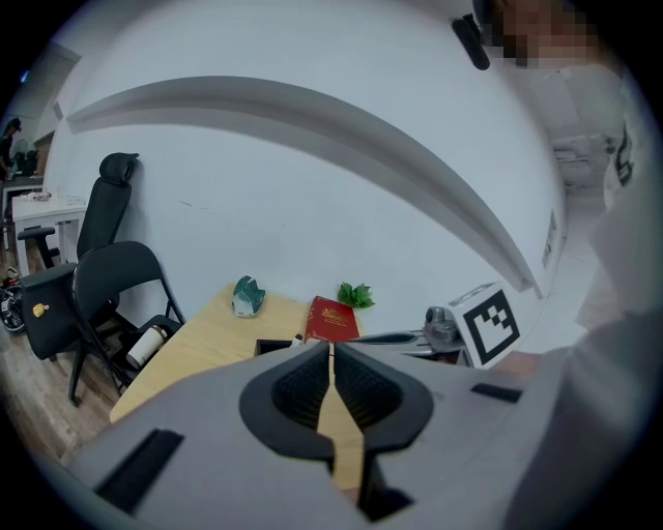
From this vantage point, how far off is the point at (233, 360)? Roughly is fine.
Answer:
about 30cm
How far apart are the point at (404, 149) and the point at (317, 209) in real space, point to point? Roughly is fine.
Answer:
about 42cm
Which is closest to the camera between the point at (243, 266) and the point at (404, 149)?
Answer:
the point at (404, 149)
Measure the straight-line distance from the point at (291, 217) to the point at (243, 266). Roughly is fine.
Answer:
about 29cm
